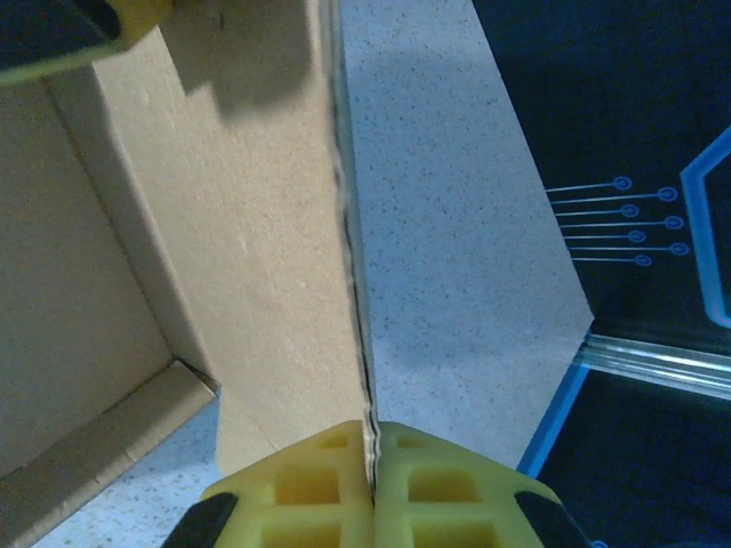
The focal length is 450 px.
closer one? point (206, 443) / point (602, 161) Point (206, 443).
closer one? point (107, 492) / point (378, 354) Point (107, 492).
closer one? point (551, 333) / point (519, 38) Point (519, 38).
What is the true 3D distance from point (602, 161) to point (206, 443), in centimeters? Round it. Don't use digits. Forty-five centimetres.
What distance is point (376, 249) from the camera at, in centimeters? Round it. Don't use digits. Thirty-seven centimetres.
